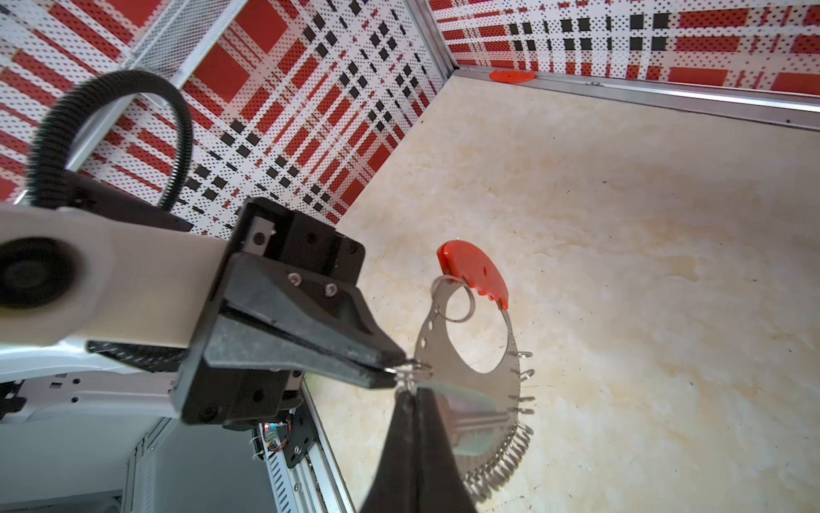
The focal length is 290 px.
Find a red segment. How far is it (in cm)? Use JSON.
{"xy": [220, 72], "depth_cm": 52.9}
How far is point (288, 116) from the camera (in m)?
0.62
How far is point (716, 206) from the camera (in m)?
0.34
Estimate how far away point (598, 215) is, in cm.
40.3
